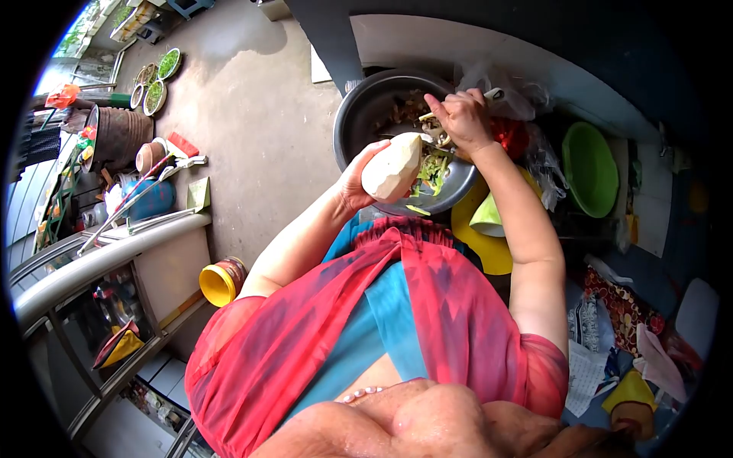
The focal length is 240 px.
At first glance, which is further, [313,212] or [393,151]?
[313,212]

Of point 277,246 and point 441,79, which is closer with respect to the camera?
point 277,246

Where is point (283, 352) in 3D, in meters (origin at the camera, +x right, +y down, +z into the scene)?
(-0.075, 0.104, 0.180)

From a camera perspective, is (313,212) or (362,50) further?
(362,50)

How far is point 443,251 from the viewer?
0.29 metres

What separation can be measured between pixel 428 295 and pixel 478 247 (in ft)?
1.65

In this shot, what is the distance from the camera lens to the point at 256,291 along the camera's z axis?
0.33 meters

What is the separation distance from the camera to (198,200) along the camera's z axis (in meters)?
1.50

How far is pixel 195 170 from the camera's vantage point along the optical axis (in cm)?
149.0

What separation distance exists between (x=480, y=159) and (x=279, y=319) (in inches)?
13.48

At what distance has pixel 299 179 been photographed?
1.48 metres

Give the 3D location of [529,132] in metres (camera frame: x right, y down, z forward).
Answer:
(0.506, -0.319, 0.564)

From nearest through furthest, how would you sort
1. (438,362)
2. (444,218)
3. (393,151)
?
1. (438,362)
2. (393,151)
3. (444,218)

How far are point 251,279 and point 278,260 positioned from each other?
57 mm

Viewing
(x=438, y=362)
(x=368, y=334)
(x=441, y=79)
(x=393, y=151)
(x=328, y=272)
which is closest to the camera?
(x=438, y=362)

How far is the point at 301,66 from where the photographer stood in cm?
125.9

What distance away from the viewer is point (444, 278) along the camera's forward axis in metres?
0.25

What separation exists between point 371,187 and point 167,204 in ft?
6.98

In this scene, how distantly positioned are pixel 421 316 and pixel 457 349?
5.0cm

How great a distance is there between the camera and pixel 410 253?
29.3 centimetres

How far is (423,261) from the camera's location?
27.6 cm

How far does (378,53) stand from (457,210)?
0.51 m

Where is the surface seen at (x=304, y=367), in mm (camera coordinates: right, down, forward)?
(-55, 113, 172)
